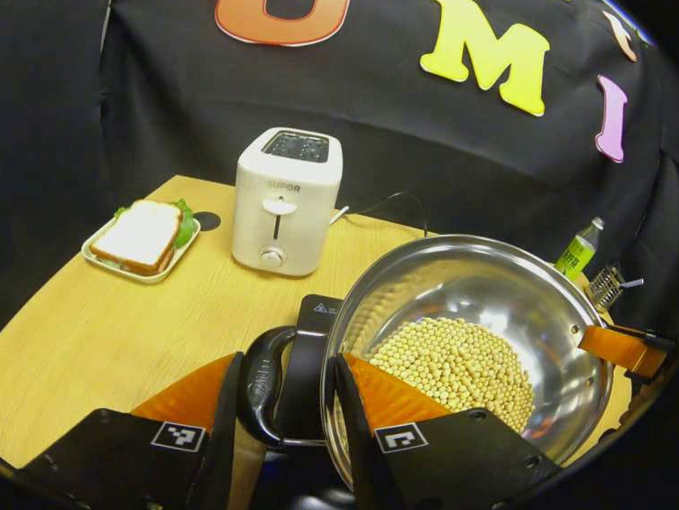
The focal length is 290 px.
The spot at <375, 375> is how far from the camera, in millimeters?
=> Its depth is about 119 mm.
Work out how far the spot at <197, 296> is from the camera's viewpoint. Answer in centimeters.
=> Estimated at 30.2 cm.
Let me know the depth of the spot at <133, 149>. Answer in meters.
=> The depth is 0.504 m.
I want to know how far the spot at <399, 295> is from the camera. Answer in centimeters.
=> 22.9 cm or so.
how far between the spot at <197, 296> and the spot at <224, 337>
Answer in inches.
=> Approximately 2.7 in.
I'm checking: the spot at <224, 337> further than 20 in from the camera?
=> No
